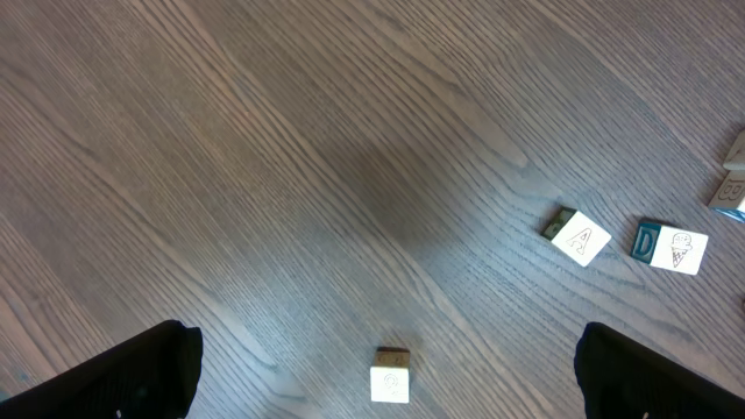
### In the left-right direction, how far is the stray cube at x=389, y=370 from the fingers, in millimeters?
Right 13 mm.

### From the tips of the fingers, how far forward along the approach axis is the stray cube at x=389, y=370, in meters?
Around 0.143 m.

